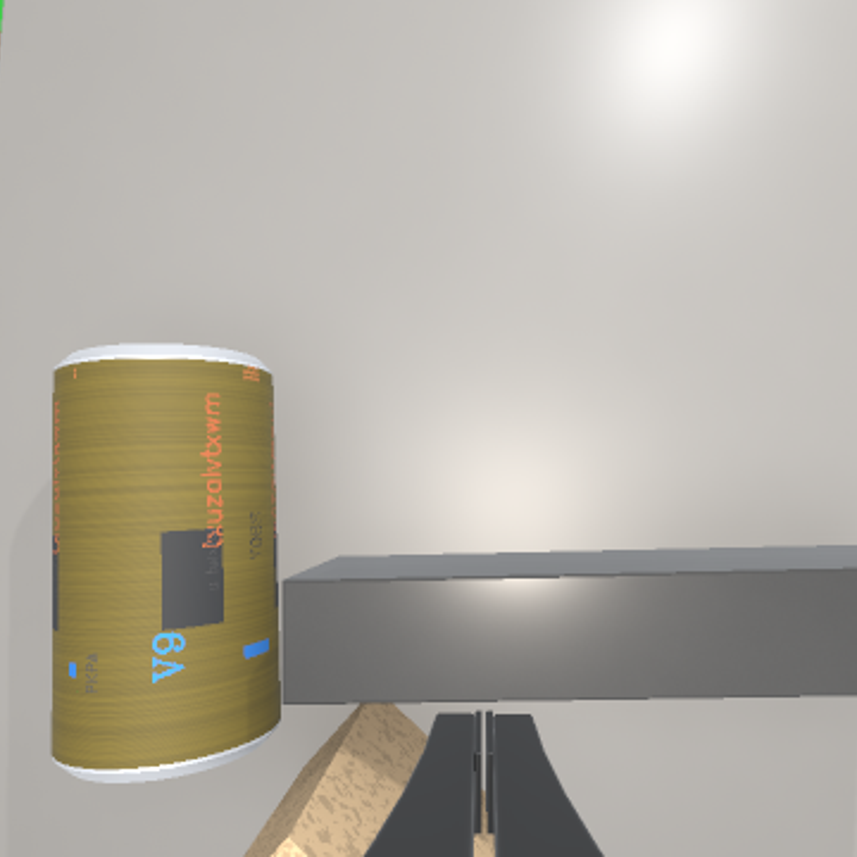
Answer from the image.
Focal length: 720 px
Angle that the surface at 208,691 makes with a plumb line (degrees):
49°
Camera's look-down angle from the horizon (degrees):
83°
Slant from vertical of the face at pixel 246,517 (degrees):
25°
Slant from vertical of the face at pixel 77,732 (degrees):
66°
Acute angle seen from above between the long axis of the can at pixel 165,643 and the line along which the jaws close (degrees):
87°
